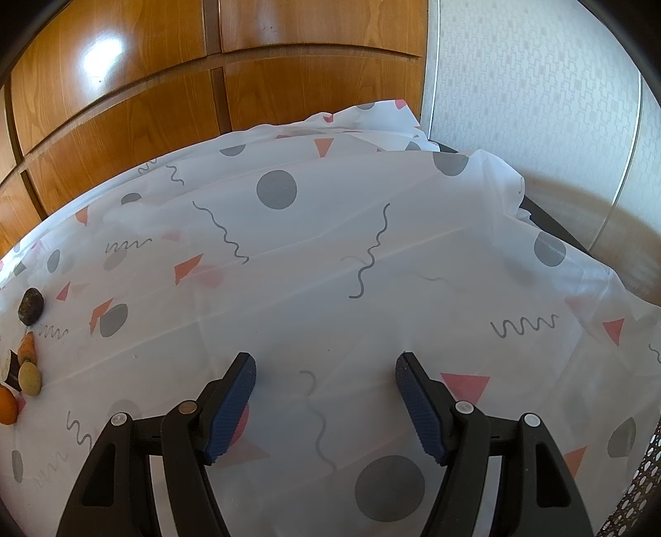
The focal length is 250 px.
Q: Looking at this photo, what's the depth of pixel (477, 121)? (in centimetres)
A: around 31.8 centimetres
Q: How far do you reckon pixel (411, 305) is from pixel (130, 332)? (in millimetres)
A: around 180 millimetres
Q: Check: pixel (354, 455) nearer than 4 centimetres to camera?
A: no
